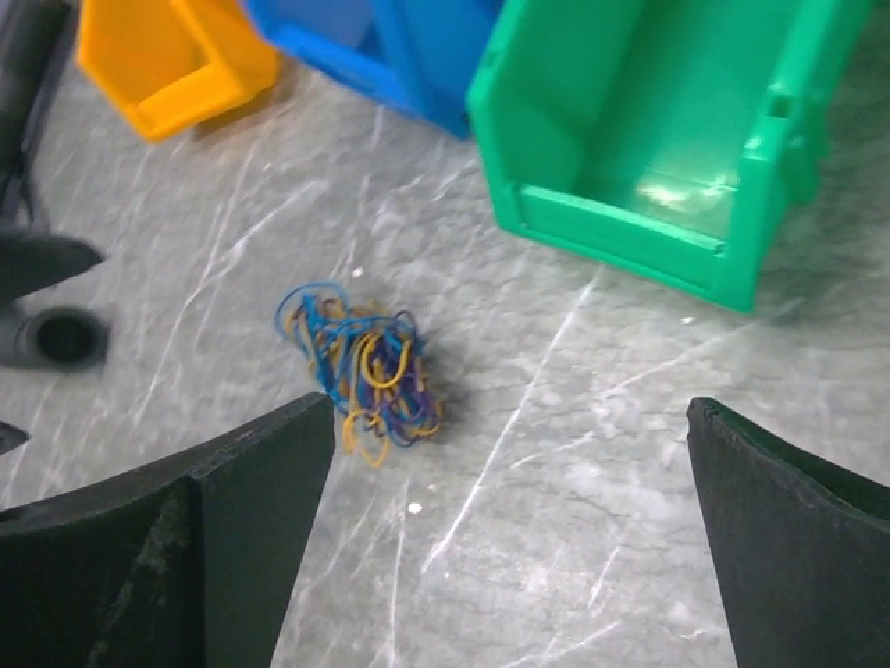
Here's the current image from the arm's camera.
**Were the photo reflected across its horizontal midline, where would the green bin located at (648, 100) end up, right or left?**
right

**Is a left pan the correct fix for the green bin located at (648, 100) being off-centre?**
no

